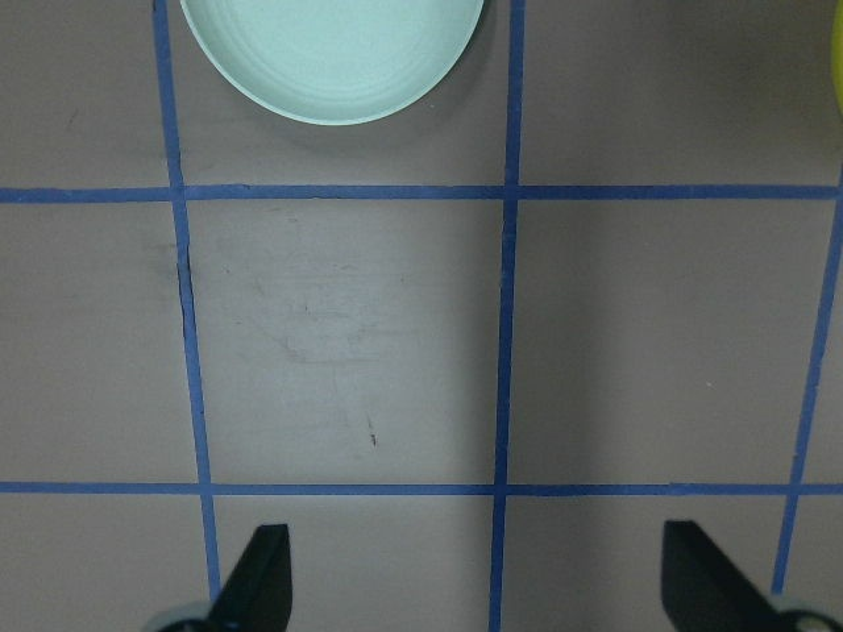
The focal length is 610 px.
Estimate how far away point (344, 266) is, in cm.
45.4
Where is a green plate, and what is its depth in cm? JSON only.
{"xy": [326, 62], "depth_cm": 41.5}
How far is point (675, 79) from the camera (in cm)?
42.1
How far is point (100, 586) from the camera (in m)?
0.524
